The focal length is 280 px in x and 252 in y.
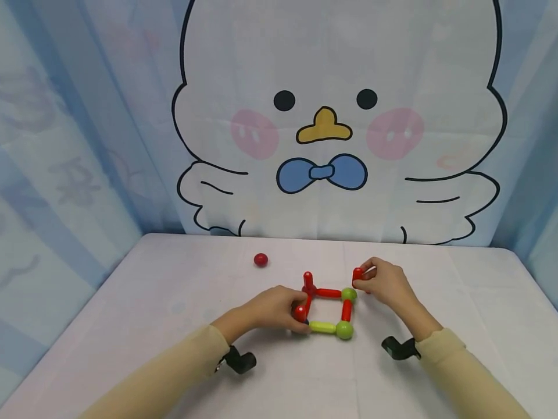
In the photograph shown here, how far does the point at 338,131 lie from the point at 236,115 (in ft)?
0.719

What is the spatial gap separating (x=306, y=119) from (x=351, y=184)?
20.1 cm

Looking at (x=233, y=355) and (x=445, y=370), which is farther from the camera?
(x=233, y=355)

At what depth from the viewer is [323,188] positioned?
0.688 meters

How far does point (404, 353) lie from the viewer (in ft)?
1.402

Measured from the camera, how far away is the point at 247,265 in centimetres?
70.5

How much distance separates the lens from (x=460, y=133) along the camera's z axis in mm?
540

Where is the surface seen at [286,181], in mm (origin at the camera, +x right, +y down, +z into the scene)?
(18, -73, 664)

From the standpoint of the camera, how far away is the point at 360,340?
1.721ft

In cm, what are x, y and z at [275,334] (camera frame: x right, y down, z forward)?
(-0.6, 27.4, 56.1)

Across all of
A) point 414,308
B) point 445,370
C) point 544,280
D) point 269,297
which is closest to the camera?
point 445,370

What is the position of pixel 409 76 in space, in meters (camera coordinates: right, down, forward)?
(0.238, -0.267, 0.500)

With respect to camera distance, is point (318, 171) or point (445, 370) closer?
point (445, 370)

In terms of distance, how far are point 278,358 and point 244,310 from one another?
130 mm

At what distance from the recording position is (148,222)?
2.724ft

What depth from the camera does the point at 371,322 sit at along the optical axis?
0.554 m

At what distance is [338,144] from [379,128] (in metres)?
0.095

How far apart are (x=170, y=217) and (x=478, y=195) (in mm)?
774

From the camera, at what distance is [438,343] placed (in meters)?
0.377

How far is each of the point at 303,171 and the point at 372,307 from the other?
36.3 centimetres

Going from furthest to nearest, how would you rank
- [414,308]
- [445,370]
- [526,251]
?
[526,251], [414,308], [445,370]

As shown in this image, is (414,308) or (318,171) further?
(318,171)

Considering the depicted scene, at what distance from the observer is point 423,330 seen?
398mm
